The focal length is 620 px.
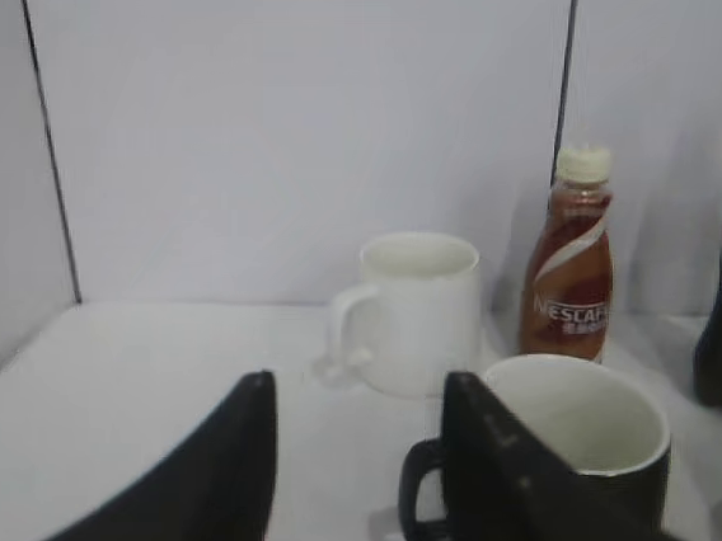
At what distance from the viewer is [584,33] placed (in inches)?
17.85

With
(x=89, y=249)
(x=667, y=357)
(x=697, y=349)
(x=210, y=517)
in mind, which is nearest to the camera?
(x=210, y=517)

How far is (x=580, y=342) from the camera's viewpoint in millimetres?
427

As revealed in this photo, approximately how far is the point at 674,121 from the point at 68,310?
0.513 metres

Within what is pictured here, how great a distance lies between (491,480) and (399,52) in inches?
16.50

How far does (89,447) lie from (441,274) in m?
0.261

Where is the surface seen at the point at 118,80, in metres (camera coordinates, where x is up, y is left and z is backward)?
(0.146, 0.187, -0.476)

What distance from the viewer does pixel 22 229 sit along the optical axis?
479 mm

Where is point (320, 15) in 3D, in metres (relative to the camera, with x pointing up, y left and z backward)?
(0.186, 0.029, -0.451)

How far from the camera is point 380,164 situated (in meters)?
0.496

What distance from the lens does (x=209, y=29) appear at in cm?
45.7

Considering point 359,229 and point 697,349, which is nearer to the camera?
point 697,349

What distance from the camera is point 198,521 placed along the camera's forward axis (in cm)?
7.1

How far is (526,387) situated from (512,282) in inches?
9.15

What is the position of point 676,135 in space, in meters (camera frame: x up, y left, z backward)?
(0.103, -0.239, -0.482)

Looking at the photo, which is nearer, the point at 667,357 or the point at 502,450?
the point at 502,450

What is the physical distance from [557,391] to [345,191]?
25.5 cm

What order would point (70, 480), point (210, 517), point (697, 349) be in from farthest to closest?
point (697, 349), point (70, 480), point (210, 517)

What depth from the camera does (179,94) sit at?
47.8cm

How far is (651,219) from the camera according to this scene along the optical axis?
509 millimetres

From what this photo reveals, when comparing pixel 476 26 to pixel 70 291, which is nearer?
pixel 476 26

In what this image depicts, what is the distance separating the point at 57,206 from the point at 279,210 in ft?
0.608

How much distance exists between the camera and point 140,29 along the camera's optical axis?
1.508 ft
